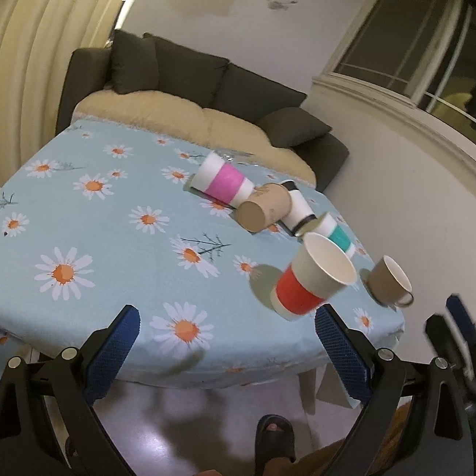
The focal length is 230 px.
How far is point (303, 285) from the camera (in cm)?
22.3
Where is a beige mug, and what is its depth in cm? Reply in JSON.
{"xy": [389, 285], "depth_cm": 35.7}
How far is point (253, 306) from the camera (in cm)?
25.4
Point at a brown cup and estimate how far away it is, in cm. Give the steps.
Position in the image: (269, 202)
Opposite edges: (253, 191), (273, 223)
Apparent size = sqrt((273 - 253)**2 + (223 - 191)**2) = 38 px
Real size ~ 6.0 cm
Depth = focal length * real size / apparent size = 230 * 6.0 / 38 = 36.3 cm
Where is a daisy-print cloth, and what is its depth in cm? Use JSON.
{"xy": [100, 225], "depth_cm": 23.7}
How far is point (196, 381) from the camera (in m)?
0.264
